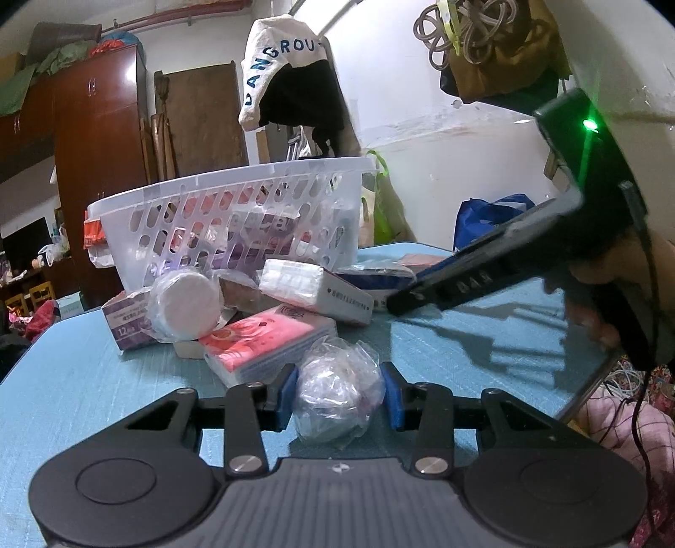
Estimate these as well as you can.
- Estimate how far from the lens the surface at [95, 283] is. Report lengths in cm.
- About 190.5 cm from the camera.
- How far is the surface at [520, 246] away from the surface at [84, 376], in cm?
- Approximately 31.1 cm.
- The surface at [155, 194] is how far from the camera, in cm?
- It's roughly 21.2 cm from the lens.
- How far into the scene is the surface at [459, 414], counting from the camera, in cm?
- 9.3 cm, roughly.
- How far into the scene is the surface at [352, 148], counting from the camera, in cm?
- About 131.6 cm from the camera.
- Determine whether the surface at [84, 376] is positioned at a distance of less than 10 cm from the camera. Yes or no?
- No.
